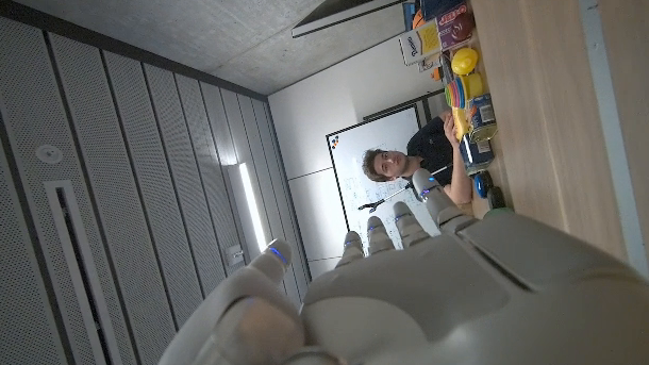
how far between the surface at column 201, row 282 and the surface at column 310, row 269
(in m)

around 1.32 m

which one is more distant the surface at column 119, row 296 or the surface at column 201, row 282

the surface at column 201, row 282

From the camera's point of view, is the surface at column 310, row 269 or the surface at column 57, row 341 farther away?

the surface at column 310, row 269

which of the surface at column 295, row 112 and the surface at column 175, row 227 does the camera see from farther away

the surface at column 295, row 112

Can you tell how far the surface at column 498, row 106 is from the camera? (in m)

around 0.41 m

